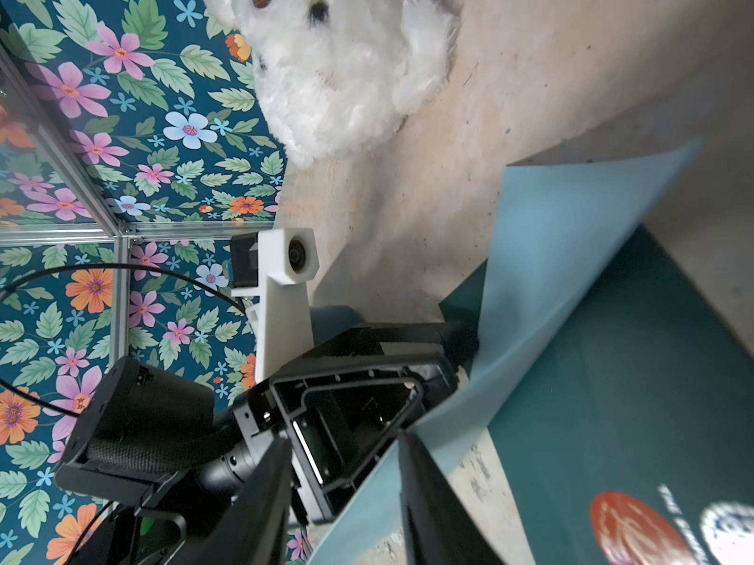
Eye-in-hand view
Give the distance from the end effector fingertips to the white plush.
18.2 centimetres

